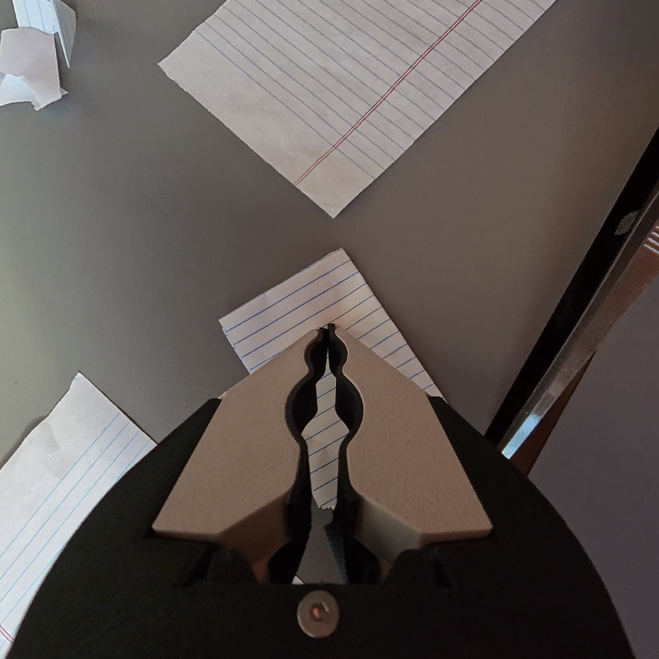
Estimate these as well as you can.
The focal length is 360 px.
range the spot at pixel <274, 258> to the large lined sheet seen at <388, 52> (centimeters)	11.3
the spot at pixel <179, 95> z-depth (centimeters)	19.4
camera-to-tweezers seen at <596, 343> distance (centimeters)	12.4
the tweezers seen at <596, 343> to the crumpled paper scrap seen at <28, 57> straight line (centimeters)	29.8
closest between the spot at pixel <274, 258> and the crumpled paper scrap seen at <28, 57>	spot at pixel <274, 258>
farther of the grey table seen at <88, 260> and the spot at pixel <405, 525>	grey table seen at <88, 260>
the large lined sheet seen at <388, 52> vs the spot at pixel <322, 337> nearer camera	spot at pixel <322, 337>
